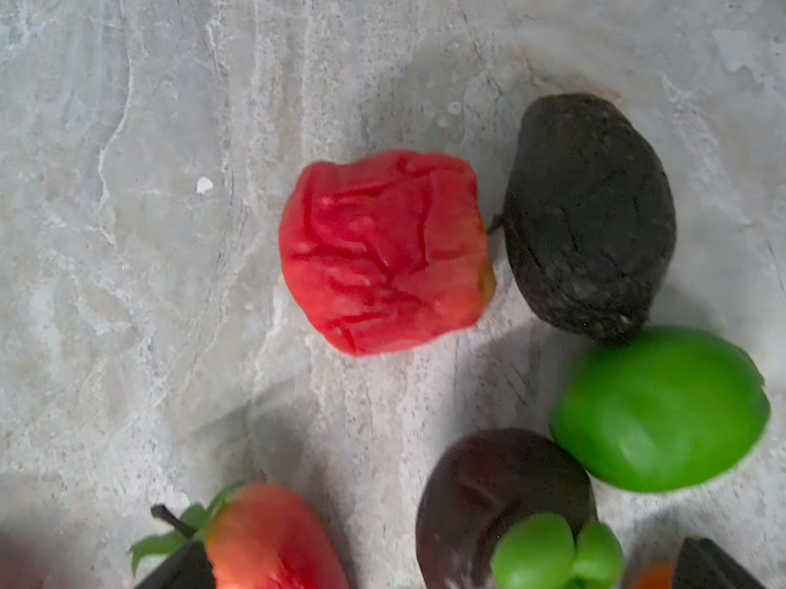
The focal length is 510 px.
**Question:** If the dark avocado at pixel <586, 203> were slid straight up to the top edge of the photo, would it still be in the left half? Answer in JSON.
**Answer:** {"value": "no"}

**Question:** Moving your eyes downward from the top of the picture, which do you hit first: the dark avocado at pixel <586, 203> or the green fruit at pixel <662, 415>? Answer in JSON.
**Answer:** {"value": "the dark avocado"}

